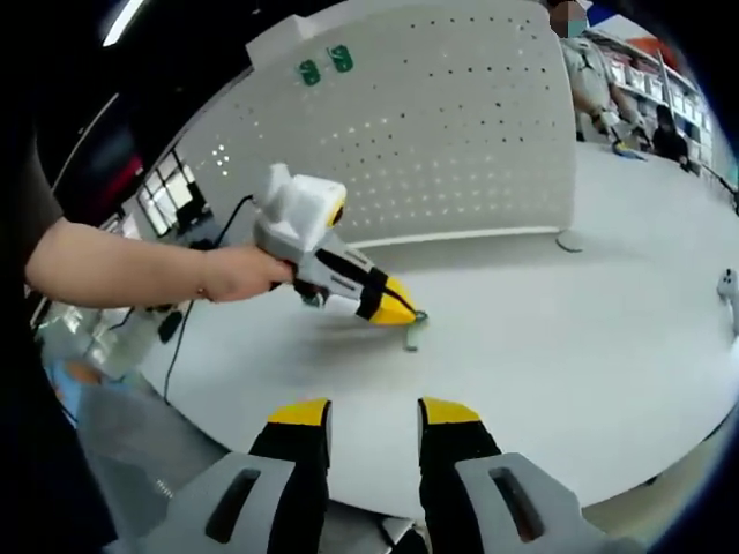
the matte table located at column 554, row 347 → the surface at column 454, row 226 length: 9.6 inches
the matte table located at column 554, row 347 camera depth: 7.5 inches
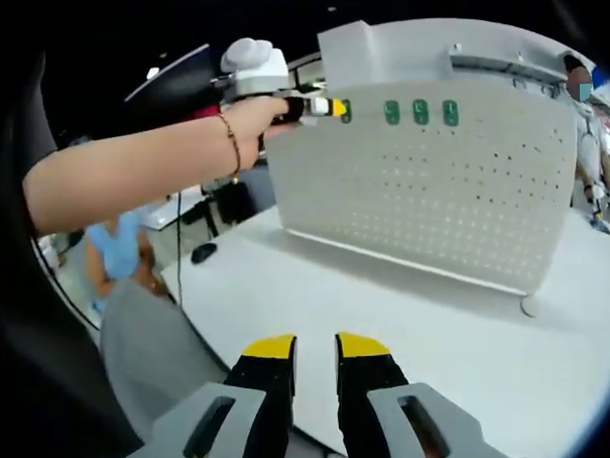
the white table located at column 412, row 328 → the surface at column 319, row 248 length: 12.7 inches
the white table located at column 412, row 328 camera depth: 11.3 inches
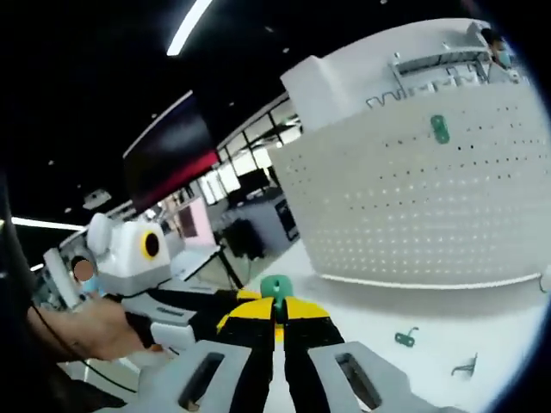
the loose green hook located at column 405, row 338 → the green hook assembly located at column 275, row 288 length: 11.0 inches
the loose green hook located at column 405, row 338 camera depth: 7.8 inches
